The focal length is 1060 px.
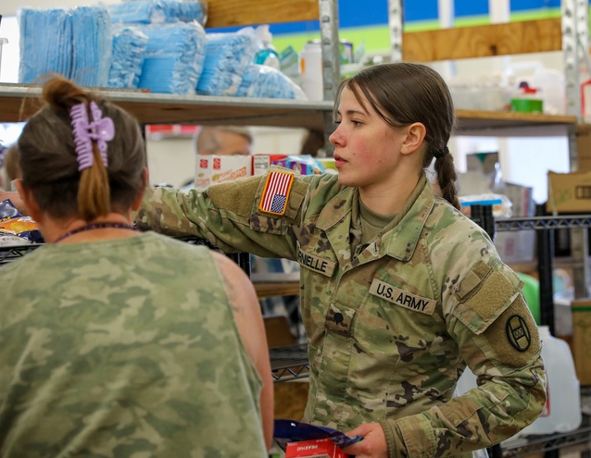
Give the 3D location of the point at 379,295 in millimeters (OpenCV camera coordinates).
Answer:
(161, 128, 2041)

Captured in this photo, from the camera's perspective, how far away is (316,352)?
214 cm

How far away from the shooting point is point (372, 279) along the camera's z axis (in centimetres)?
206

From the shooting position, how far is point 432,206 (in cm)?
211

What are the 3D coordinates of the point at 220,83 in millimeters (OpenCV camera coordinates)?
(-197, -386, 2827)

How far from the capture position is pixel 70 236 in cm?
146

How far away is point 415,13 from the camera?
826cm

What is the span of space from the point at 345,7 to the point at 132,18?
5.65 m

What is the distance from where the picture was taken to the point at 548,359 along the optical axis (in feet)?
11.6

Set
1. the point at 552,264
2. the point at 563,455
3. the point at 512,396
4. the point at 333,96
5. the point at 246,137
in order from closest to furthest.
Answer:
the point at 512,396, the point at 333,96, the point at 552,264, the point at 563,455, the point at 246,137

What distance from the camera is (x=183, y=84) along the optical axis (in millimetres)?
2755

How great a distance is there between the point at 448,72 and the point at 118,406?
6486 millimetres

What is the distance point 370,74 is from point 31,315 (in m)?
0.99

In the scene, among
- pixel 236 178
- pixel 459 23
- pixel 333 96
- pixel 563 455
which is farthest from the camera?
pixel 459 23

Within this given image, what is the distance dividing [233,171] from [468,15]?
236 inches

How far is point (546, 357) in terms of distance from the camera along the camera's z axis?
3.52 m

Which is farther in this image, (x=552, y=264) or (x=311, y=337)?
(x=552, y=264)

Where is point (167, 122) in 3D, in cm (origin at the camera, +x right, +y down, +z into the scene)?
(-40, -33, 331)

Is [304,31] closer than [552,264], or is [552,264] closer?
[552,264]

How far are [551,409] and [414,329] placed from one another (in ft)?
5.40

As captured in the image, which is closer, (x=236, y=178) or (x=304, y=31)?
(x=236, y=178)

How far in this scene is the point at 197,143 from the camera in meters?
6.02

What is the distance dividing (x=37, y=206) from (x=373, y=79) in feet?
2.74
